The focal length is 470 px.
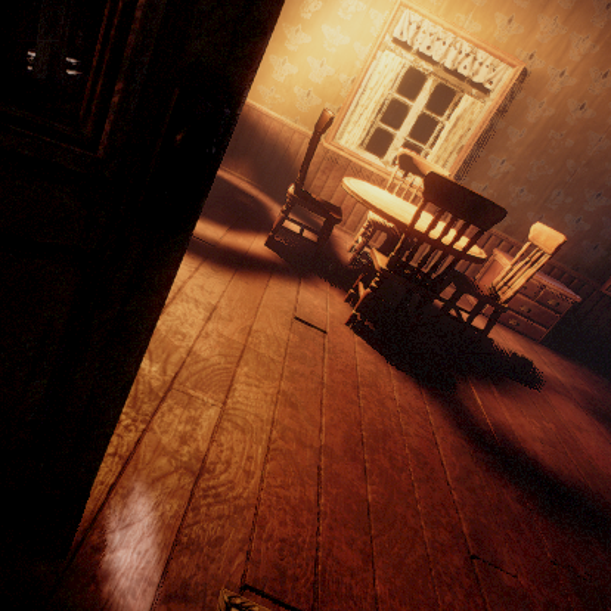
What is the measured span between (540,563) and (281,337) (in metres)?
1.74

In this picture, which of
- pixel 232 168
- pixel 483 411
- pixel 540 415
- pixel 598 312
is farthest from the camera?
pixel 598 312

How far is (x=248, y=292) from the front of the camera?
3.25 metres

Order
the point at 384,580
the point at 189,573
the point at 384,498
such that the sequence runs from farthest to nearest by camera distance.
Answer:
the point at 384,498 > the point at 384,580 > the point at 189,573

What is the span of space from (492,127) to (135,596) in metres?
5.99

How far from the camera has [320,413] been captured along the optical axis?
2.40 m

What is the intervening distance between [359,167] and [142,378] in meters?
4.68

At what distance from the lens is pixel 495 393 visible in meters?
3.81

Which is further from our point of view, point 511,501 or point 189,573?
point 511,501

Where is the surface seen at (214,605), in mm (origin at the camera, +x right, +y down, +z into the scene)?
(-263, 866, 1285)

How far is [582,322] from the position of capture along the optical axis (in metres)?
6.62

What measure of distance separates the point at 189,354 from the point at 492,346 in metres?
3.67

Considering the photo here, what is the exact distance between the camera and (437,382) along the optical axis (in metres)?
3.48

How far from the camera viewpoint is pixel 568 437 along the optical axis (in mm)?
3805

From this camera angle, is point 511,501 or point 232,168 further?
point 232,168

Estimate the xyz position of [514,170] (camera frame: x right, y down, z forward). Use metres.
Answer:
(2.44, -1.58, 5.97)

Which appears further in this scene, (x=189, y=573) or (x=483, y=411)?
(x=483, y=411)

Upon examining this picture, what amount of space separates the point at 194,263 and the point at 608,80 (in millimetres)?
5113

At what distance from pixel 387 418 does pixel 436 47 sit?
450cm

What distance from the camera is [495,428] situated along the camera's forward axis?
3252mm

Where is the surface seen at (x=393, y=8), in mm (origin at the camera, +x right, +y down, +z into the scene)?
(896, -3117, 5326)

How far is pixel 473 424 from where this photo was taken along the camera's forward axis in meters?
3.17

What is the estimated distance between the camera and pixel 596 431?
13.9 feet
